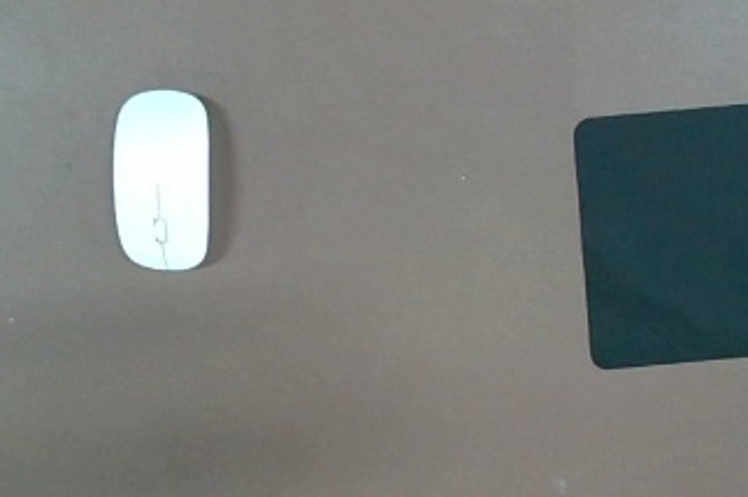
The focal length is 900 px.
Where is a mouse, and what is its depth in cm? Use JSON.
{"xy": [161, 145], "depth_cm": 55.4}
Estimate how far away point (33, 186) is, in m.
0.569
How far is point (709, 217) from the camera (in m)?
0.571
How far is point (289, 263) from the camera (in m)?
0.576
